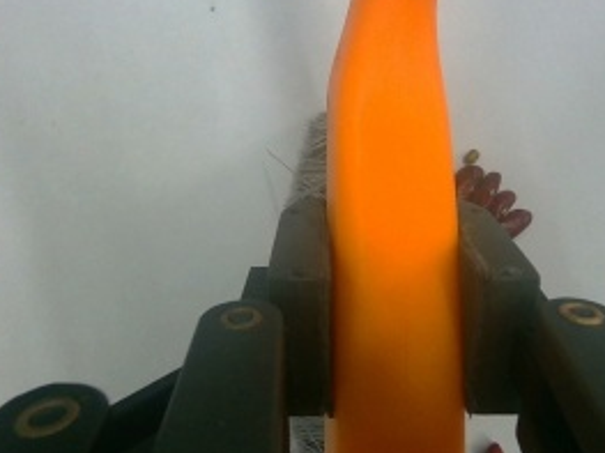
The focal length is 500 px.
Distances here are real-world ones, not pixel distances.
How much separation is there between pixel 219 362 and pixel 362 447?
1.23 inches

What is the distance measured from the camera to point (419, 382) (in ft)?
0.260

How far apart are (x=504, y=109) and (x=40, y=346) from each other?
160mm

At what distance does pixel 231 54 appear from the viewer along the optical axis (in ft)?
0.548

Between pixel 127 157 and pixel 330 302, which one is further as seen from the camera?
pixel 127 157

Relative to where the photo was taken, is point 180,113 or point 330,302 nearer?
point 330,302

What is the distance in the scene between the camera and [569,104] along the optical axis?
0.159 m

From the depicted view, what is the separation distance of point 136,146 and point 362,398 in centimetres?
11.5

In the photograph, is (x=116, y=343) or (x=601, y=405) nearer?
(x=601, y=405)

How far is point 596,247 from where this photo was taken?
0.487 ft

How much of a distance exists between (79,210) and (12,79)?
0.162 feet

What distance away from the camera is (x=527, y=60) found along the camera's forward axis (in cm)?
16.2

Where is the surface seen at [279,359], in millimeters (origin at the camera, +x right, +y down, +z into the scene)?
(-3, 17, 64)

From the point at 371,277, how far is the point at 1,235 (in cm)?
12.7

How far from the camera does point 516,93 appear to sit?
0.525ft

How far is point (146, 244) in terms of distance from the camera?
0.155m

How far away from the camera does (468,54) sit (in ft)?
0.536

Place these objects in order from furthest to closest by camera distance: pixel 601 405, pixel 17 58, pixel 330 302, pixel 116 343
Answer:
pixel 17 58 > pixel 116 343 > pixel 330 302 > pixel 601 405

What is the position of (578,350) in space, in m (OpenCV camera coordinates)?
(0.036, 0.016, 0.061)

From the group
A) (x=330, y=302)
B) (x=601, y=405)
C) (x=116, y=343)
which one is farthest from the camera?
(x=116, y=343)

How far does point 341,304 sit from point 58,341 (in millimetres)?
105

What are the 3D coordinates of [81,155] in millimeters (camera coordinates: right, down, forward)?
(-68, -22, 162)

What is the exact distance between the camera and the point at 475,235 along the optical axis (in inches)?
3.37
